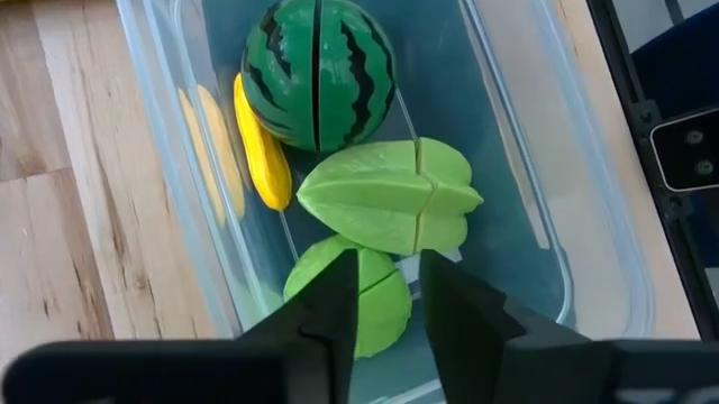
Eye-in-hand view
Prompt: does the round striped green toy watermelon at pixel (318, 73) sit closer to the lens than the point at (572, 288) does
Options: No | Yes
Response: Yes

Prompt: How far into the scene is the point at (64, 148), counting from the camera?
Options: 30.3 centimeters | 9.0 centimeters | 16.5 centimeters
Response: 16.5 centimeters

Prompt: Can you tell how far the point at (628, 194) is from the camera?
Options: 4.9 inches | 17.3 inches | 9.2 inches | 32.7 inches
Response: 9.2 inches

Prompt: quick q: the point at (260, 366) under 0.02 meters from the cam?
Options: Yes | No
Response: No

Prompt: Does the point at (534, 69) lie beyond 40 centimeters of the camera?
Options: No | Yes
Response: No

